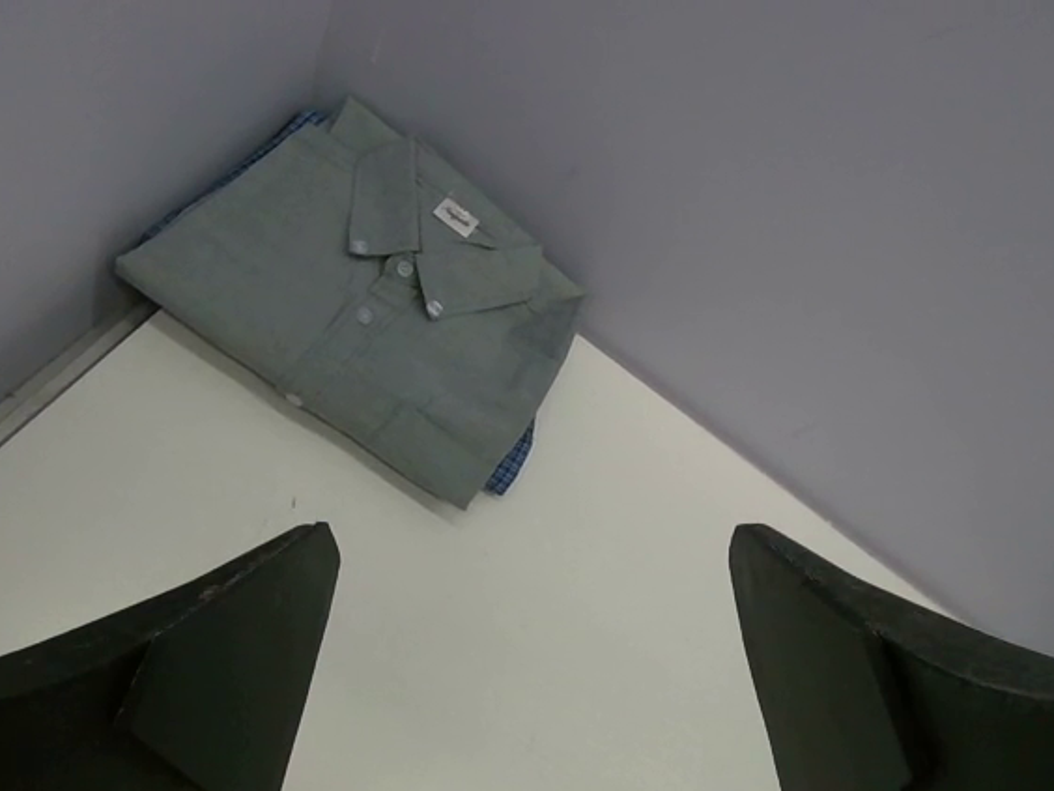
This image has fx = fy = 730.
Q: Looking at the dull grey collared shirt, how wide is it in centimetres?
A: approximately 27.0 cm
